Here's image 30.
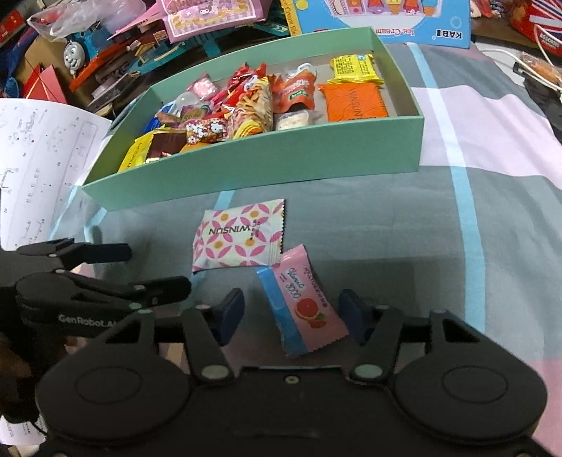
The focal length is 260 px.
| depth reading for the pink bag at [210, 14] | 0.352 m |
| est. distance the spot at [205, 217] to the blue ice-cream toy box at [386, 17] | 0.436 m |
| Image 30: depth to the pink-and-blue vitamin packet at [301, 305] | 0.168 m |
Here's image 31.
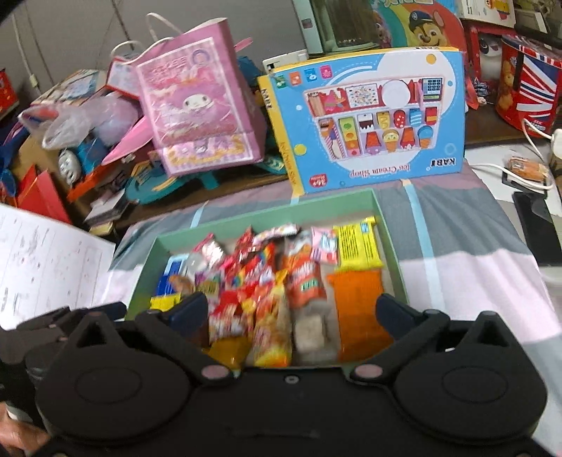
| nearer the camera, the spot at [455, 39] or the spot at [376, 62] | the spot at [376, 62] |
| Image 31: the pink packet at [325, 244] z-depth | 0.366 m |
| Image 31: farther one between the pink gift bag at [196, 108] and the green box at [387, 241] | the pink gift bag |
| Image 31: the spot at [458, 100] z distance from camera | 0.328 m |
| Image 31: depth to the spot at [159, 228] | 0.553 m |
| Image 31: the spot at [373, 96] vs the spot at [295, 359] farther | the spot at [373, 96] |
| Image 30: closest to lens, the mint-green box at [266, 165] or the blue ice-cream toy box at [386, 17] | the mint-green box |
